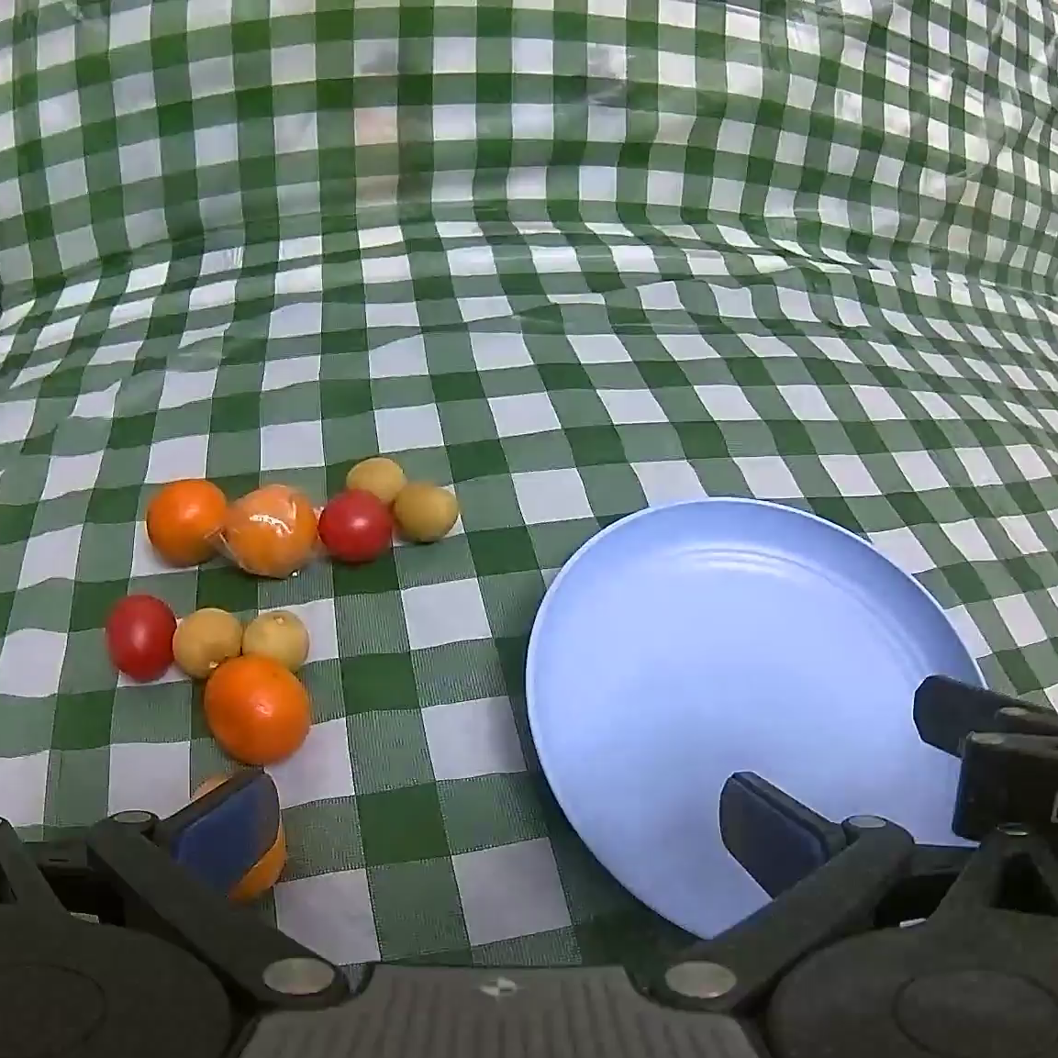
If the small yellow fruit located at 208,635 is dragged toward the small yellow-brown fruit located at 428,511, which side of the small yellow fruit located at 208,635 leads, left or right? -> right
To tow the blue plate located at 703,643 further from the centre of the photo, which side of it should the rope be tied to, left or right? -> right
